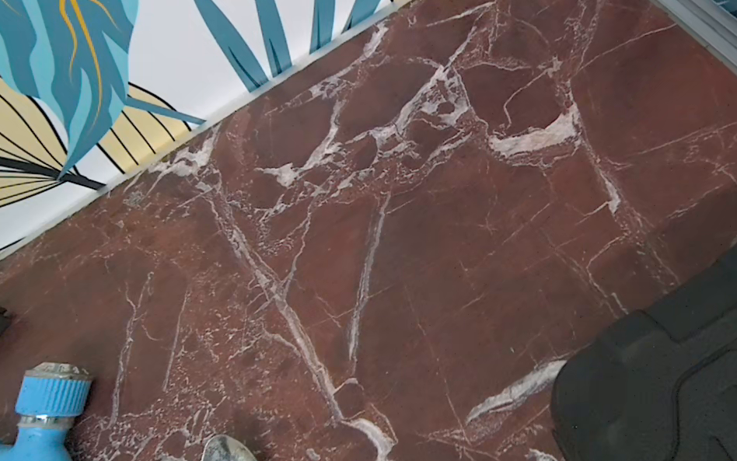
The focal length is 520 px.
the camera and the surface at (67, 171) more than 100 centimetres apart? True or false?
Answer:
False.
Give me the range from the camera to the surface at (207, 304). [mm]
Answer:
Roughly 409 millimetres from the viewpoint.
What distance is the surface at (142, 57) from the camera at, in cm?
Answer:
Looks like 47.9 centimetres.
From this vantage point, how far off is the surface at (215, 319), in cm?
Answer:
The depth is 40.0 centimetres.
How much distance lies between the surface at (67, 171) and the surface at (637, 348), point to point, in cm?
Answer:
The distance is about 51.3 centimetres.
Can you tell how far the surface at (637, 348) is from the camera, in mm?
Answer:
The depth is 193 millimetres.
